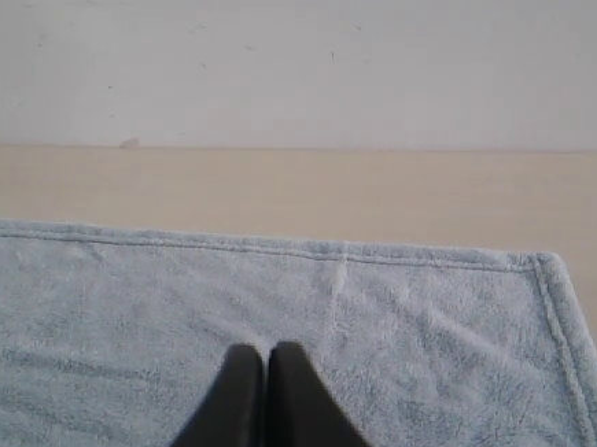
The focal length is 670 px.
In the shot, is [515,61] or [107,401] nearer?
[107,401]

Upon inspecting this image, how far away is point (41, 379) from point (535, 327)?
1.013 ft

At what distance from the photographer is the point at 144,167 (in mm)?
665

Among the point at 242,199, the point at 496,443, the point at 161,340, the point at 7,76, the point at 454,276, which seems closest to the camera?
the point at 496,443

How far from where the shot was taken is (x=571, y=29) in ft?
2.021

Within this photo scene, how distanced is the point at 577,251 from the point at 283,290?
0.226m

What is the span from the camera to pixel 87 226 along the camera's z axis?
21.92 inches

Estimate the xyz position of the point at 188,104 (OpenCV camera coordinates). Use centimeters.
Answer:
(-11.1, -12.0, 67.7)

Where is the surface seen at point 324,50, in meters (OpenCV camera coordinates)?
(0.024, -0.164, 0.637)

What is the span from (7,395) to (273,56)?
39.0cm

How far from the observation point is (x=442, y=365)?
1.345 ft

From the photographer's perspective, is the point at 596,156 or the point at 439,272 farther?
the point at 596,156

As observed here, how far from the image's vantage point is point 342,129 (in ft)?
2.247

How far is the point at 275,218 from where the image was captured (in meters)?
0.571

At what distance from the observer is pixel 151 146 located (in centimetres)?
70.3

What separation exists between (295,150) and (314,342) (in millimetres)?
309

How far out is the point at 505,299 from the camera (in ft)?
1.537

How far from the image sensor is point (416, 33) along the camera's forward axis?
0.624 meters

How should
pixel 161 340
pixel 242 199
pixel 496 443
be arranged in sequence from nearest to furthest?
pixel 496 443 → pixel 161 340 → pixel 242 199

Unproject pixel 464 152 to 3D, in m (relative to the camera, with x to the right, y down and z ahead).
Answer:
(0.166, -0.071, 0.685)

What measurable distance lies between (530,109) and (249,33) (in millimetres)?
279

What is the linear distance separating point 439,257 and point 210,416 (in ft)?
1.434

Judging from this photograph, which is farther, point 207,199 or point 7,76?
point 7,76
